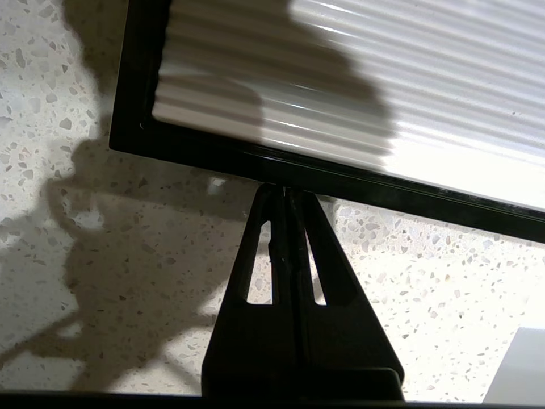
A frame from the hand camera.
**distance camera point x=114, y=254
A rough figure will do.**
0.17 m

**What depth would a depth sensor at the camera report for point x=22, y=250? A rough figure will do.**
0.16 m

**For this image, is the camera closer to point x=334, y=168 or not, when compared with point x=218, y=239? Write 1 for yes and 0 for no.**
1

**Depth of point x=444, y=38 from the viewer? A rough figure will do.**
0.10 m

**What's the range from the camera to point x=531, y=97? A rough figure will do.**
0.11 m

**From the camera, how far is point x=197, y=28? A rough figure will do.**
0.09 m

